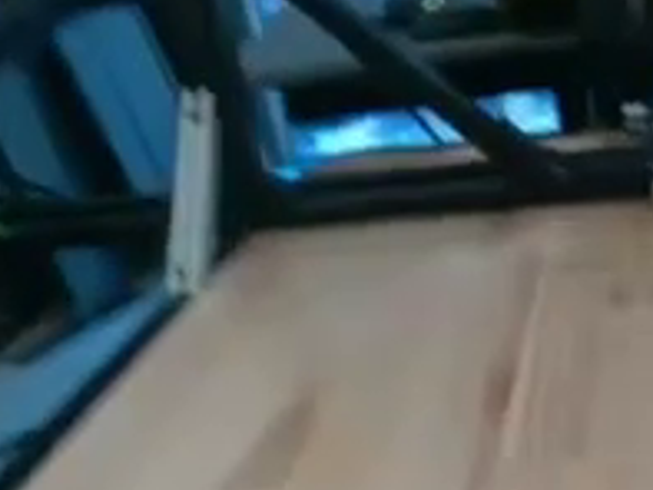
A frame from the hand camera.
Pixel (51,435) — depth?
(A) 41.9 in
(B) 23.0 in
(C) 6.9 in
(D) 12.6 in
(B)
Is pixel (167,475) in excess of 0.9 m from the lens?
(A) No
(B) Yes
(A)
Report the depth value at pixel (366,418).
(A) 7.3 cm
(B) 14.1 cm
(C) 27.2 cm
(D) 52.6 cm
(D)
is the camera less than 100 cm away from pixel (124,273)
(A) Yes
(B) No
(A)
